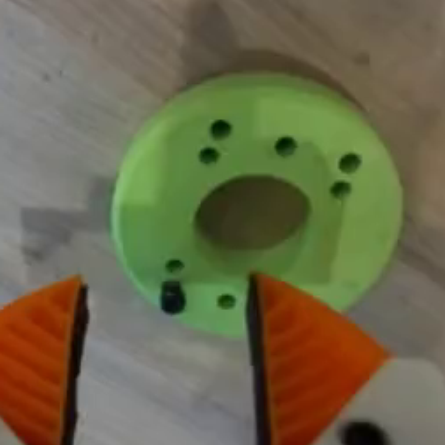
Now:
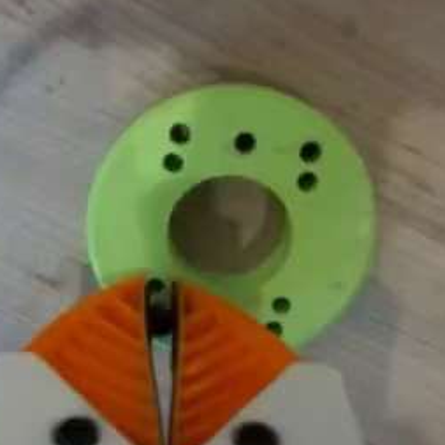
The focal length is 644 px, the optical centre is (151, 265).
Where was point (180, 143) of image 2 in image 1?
moved
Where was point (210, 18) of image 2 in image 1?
[221, 30]
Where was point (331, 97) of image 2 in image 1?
hidden
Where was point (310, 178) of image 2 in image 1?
moved
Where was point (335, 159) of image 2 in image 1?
moved
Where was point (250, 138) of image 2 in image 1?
moved
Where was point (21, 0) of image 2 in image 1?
out of view
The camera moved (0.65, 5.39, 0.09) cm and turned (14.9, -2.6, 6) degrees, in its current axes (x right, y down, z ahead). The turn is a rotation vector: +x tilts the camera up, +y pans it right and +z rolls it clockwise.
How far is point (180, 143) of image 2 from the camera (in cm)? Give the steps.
Same point in image 1: it moved, so can't triangulate
Depth ≈ 19.0 cm
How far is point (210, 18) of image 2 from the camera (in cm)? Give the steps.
Same point in image 1: (221, 30)
Lens distortion: small
Without the rotation = (221, 30) rotated by (-14.9, 2.6, -6) degrees = (231, 199)
Shift in y = 199 - 18 = 181 px
Pixels from centre = 199 - 265 = -66 px
Depth = (focal length · move down - pixels from centre · move ahead) / shift = (644 · 5.39 - (-66) · 0.09) / 181 = (3471.16 - (-5.94)) / 181 = 3477.1 / 181 = 19.2 cm
